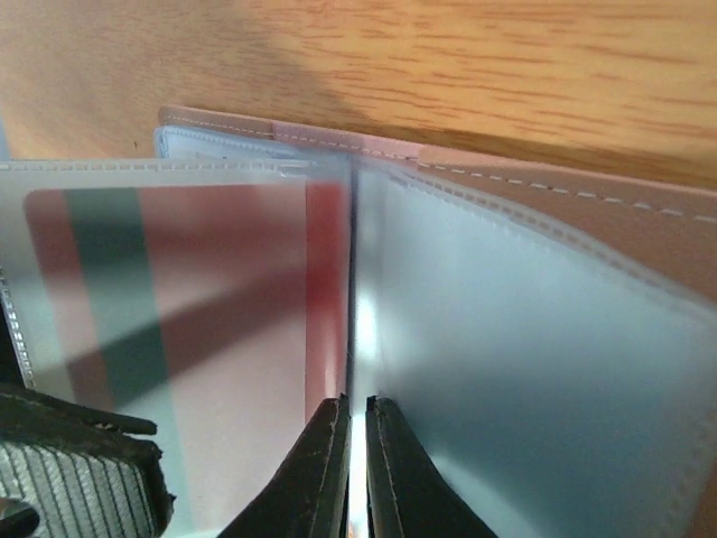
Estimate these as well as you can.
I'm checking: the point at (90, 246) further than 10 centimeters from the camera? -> no
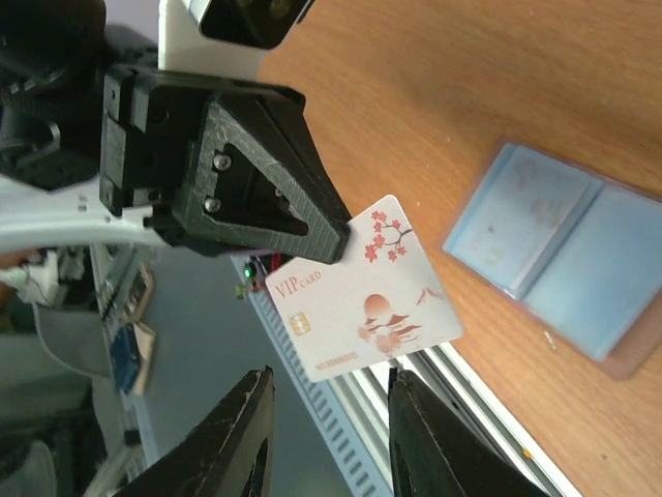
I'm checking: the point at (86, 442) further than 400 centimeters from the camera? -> no
